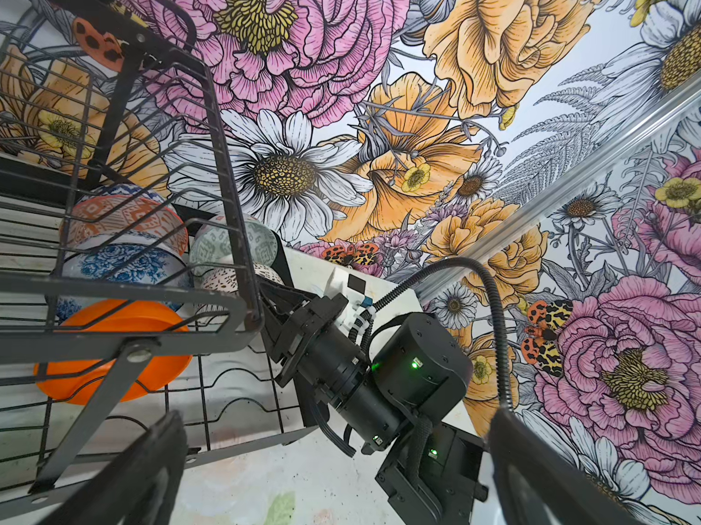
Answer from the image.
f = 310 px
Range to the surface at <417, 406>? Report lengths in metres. 0.261 metres
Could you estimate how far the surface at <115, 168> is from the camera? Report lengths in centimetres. 43.0 centimetres
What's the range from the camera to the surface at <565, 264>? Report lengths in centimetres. 71.9 centimetres
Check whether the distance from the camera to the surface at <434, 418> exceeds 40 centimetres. no
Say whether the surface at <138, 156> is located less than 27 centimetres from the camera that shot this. no
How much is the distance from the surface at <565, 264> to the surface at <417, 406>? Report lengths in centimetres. 63.9 centimetres
